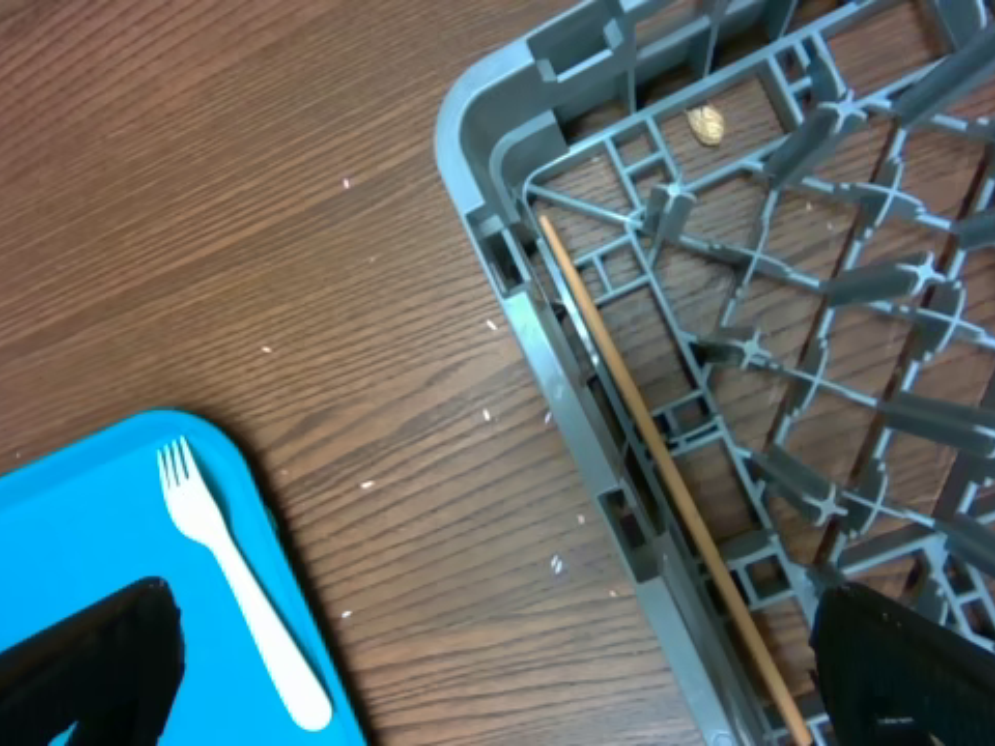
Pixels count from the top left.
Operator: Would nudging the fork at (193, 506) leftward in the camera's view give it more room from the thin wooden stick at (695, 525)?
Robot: yes
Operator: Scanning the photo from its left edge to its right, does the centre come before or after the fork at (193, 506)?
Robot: after
